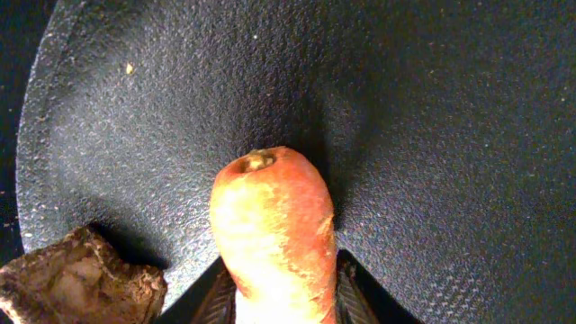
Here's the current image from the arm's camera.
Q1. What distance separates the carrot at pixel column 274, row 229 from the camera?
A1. Roughly 7.2 centimeters.

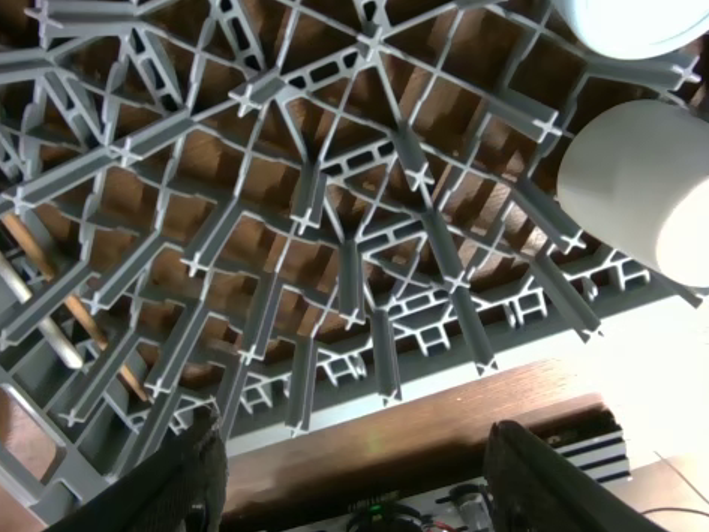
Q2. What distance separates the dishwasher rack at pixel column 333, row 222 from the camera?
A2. Roughly 28.7 centimeters.

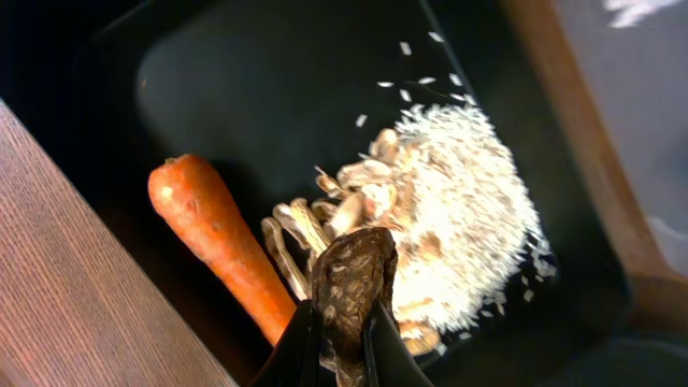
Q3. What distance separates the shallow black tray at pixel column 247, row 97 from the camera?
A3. Roughly 17.8 centimeters.

